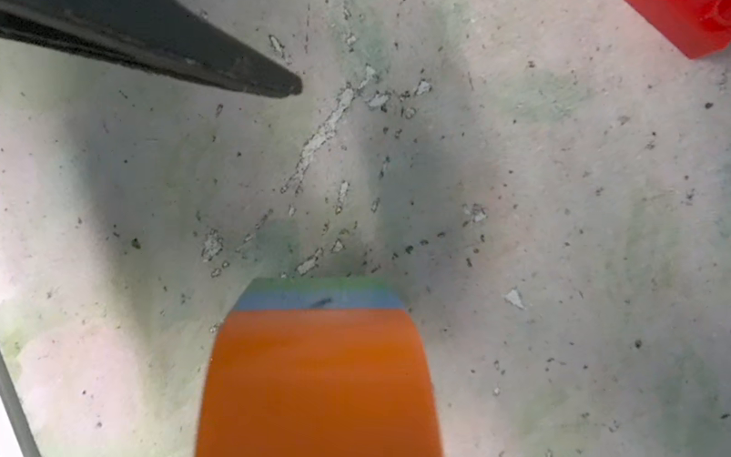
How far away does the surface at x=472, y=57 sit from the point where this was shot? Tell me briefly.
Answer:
Approximately 0.219 m.
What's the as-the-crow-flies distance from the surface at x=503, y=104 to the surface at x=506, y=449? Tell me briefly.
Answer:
Roughly 0.114 m.
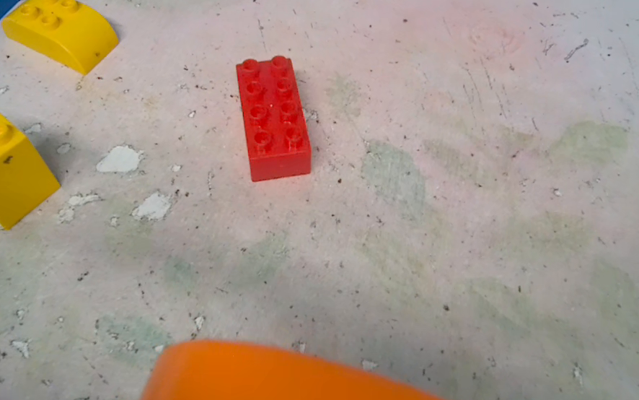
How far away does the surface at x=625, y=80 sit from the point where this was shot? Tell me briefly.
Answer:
Approximately 0.318 m.
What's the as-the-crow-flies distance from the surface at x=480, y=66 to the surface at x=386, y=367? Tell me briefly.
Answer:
Roughly 0.196 m.
